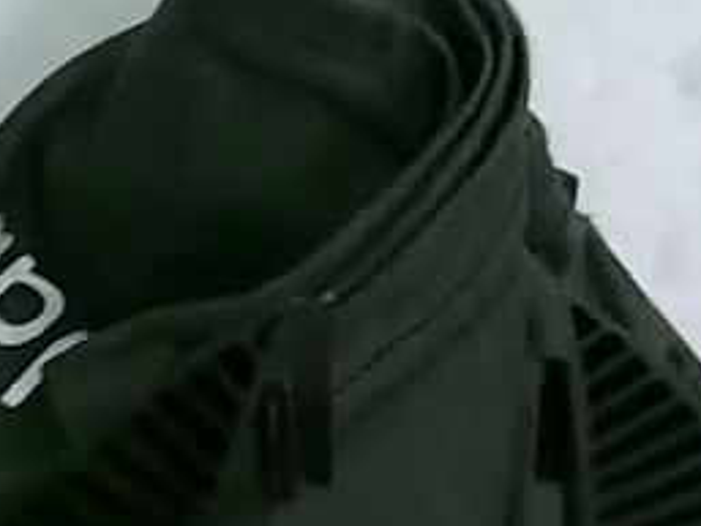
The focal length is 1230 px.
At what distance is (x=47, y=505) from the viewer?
0.328ft

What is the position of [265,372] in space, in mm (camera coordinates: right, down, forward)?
(-8, 10, 115)

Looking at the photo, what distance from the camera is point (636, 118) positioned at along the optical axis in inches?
8.39

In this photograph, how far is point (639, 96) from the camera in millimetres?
212

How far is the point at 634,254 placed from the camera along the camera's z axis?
21.8 cm

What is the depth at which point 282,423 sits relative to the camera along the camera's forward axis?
0.116 meters

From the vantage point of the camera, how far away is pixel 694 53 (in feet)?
0.689

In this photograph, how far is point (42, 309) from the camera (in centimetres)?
20.2

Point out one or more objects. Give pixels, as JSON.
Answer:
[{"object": "black shirt", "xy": [312, 143]}]

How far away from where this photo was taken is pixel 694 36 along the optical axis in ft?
0.687

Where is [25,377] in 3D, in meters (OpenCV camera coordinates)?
(-0.052, 0.018, 0.201)
